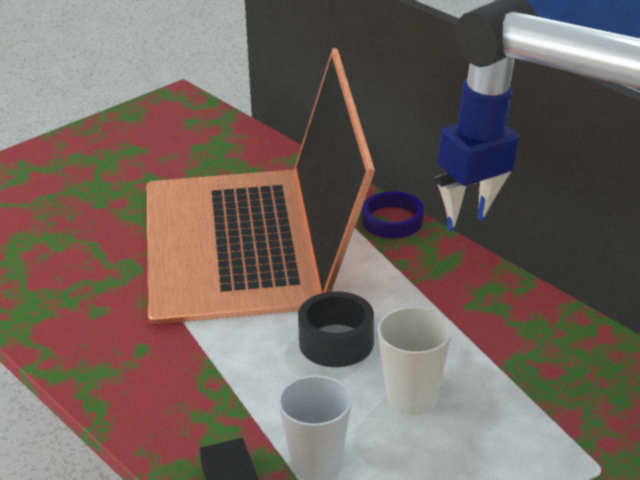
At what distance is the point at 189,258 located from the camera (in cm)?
174.7

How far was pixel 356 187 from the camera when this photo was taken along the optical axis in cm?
158.3

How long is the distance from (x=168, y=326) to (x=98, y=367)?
11.7 centimetres

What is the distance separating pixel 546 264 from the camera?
76.12 inches

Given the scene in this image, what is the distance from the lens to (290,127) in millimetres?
2330

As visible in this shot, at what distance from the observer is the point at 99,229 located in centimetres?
183.9

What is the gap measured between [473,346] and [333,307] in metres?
0.191

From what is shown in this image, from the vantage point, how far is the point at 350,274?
172.8 cm

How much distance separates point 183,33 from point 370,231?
2.232m

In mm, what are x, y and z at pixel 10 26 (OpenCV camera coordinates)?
(-1007, -694, 3960)

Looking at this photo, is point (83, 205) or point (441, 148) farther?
point (83, 205)

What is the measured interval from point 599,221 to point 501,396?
416mm

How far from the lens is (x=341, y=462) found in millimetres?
1410

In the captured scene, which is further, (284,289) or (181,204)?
(181,204)

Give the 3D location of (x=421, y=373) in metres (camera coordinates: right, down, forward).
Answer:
(0.120, 0.158, 1.437)

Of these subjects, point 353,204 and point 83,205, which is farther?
point 83,205

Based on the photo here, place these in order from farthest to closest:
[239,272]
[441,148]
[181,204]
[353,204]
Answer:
[181,204]
[239,272]
[353,204]
[441,148]

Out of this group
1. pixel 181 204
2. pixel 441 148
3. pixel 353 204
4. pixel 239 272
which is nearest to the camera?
pixel 441 148

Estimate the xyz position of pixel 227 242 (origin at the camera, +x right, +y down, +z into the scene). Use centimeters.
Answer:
(-13.5, 0.4, 177.8)

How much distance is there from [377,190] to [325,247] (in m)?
0.263

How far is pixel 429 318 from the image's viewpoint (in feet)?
4.865

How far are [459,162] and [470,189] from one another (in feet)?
1.823

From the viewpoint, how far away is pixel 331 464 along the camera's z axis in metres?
1.385
